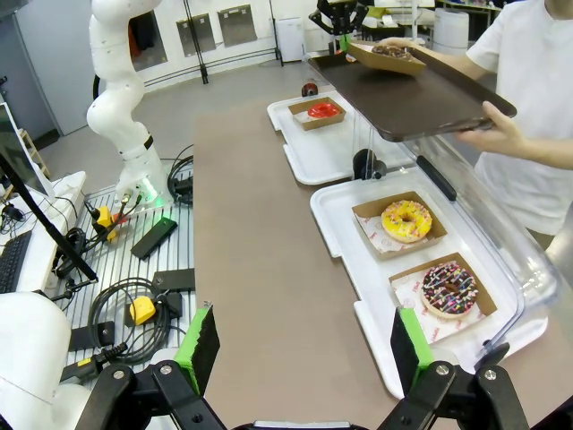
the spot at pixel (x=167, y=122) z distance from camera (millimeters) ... 3144
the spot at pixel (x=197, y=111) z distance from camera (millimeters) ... 3199
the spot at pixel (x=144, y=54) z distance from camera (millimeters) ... 3691
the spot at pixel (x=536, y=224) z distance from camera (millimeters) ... 633
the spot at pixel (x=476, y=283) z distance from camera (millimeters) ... 461
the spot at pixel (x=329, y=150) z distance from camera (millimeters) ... 822
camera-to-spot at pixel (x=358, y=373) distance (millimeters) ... 433
